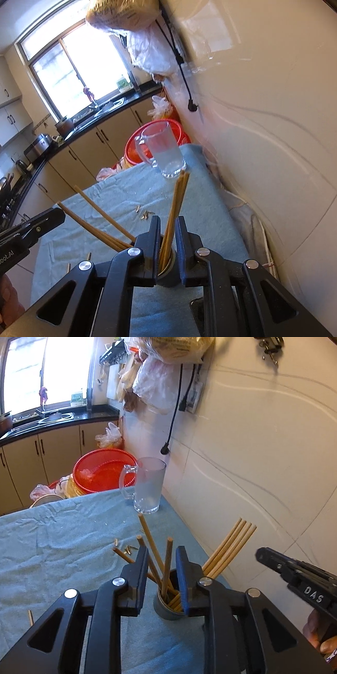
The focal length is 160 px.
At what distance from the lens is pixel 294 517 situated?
11.01 inches

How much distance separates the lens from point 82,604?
63 mm

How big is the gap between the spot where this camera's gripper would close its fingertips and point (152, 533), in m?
0.300

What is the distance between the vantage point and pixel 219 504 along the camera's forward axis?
48.9 centimetres

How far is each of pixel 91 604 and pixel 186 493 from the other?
0.586 meters

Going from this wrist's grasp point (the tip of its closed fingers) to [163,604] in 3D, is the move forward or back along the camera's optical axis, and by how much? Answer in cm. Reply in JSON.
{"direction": "forward", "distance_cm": 7.6}

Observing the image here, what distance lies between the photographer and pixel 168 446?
65.9 cm

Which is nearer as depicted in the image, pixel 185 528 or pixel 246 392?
pixel 246 392

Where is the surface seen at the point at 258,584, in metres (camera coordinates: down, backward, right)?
(0.240, -0.390, 0.281)

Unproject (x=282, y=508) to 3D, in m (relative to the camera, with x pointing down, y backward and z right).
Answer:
(0.005, -0.306, 0.270)

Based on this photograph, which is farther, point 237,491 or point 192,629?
point 237,491

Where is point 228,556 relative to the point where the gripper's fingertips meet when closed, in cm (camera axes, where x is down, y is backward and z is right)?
(3.8, -9.0, 9.6)

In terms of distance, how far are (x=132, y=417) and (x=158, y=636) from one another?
1106 millimetres

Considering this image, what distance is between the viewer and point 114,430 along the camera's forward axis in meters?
1.015

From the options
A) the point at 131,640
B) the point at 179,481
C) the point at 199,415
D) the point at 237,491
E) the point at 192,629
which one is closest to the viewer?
the point at 131,640

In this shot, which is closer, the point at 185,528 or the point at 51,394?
the point at 185,528

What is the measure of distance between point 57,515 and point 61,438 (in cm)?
100.4

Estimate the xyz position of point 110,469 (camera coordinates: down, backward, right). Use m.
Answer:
(-0.209, -0.862, -0.331)

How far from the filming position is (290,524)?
0.954ft

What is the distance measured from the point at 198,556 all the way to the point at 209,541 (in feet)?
0.612

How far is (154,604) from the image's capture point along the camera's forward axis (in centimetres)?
26.5

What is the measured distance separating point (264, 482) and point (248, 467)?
6.1 cm

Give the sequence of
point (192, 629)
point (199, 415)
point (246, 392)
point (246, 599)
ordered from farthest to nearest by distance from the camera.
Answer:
point (199, 415) → point (246, 392) → point (192, 629) → point (246, 599)

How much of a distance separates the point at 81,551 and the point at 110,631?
1.139ft

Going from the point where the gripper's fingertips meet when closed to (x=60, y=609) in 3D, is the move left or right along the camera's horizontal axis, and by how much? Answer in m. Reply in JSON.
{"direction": "left", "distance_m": 0.049}

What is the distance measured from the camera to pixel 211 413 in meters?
0.415

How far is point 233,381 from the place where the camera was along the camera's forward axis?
0.307 metres
